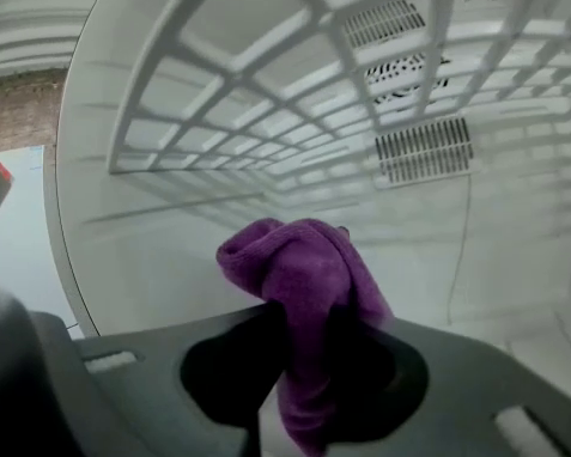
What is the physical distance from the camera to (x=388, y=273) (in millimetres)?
169

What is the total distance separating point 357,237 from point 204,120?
0.169 m

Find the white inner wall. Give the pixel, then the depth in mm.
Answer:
[195,239], 145 mm

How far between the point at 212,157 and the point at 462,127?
21.7cm

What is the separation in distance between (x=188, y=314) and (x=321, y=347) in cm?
10.8

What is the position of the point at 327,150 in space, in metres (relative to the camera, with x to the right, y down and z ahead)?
(0.044, -0.084, 0.178)

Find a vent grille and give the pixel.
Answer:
(421, 148)

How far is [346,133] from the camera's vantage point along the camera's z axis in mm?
136

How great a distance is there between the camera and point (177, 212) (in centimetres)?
13.4

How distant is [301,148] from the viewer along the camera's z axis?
0.516 feet

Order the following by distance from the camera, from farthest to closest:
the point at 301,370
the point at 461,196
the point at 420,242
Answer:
the point at 420,242
the point at 461,196
the point at 301,370

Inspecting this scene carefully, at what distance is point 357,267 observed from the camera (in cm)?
8.7

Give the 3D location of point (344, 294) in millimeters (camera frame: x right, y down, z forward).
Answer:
(30, 35, 88)

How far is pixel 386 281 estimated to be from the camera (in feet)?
0.565

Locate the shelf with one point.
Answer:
(314, 60)

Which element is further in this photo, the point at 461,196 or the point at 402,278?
the point at 402,278

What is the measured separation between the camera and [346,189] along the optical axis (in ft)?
0.581

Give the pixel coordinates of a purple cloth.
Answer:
[308,275]

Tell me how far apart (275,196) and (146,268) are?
156mm

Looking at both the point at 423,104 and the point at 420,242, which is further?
the point at 420,242

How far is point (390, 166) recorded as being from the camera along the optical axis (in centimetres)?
14.7
